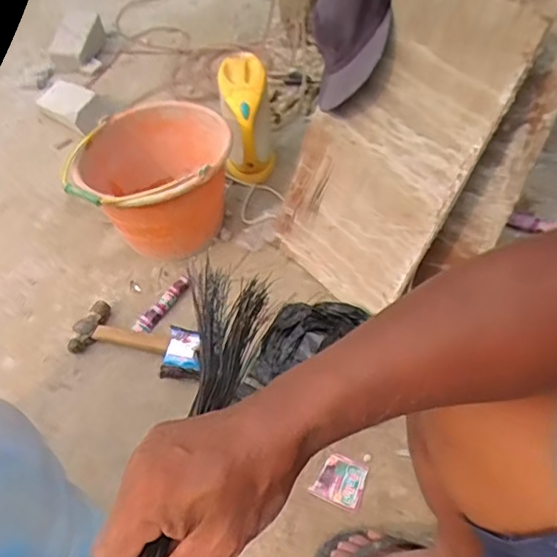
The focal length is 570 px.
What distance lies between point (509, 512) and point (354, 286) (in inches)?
26.17

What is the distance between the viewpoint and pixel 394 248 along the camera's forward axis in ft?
3.18

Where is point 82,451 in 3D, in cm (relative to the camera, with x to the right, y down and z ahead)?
(-31.5, 27.8, 91.6)

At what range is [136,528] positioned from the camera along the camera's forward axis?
0.874 feet

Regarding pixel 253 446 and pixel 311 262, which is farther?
pixel 311 262

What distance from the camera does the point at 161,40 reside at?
1.99 meters

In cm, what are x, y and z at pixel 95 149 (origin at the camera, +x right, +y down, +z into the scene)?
(-37.2, -26.2, 115.4)

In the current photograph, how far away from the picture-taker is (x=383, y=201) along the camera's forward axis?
978mm

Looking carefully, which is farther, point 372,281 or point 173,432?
point 372,281

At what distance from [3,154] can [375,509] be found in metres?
1.32

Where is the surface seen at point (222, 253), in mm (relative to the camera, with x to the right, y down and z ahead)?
(-118, -52, 1201)

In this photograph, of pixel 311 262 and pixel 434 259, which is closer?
pixel 434 259

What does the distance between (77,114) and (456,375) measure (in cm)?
147.2

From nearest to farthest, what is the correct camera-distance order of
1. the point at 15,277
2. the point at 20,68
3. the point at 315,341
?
the point at 315,341 < the point at 15,277 < the point at 20,68

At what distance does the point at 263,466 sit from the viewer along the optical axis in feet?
0.92

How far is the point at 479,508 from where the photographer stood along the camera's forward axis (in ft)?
1.37

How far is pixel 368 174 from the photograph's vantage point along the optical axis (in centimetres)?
99.6

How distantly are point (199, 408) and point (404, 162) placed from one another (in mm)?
673

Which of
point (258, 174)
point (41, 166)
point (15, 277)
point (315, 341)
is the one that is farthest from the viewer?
point (41, 166)

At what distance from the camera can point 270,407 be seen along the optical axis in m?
0.30

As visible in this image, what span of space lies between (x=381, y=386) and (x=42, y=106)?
164.4cm

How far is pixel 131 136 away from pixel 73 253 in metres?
0.30

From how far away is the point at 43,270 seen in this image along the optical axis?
4.030 feet
